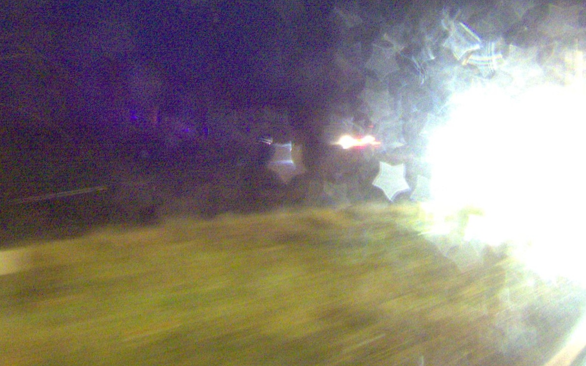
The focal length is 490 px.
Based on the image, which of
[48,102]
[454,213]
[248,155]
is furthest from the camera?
[248,155]

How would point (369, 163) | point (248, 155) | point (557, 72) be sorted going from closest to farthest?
point (557, 72) → point (369, 163) → point (248, 155)

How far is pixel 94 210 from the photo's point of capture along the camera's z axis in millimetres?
37123

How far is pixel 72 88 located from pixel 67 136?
2.38m

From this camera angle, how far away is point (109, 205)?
37.7m

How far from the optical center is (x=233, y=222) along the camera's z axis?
28.5m

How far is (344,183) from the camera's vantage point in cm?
3093

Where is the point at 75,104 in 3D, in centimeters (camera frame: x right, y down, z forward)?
(-1111, -394, 2598)

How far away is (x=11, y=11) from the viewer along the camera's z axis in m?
24.7

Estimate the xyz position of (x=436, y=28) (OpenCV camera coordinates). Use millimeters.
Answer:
(711, -732, 2306)

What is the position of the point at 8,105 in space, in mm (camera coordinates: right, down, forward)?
(-12710, -3413, 22903)

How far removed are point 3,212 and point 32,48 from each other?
1031 cm

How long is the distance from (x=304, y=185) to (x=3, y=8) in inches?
748

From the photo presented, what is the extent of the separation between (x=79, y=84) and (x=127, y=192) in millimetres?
13377

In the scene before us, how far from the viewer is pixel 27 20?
988 inches

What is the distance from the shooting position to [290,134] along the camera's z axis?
190 feet

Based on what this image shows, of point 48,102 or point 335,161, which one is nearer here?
point 48,102

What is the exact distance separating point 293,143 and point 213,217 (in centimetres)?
2810

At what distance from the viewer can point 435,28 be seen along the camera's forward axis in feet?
7.26

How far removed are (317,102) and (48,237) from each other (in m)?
39.4

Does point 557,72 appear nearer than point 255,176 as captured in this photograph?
Yes

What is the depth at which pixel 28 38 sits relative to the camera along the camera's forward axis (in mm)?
23940

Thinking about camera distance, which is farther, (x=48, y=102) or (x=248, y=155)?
(x=248, y=155)
